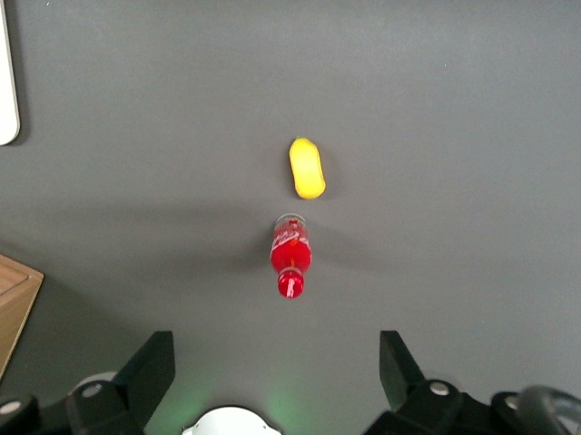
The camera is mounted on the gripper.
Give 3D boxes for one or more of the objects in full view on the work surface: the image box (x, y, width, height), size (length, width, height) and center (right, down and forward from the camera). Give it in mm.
red soda bottle: [271, 214, 40, 85]; [47, 42, 183]; [1, 35, 450] mm

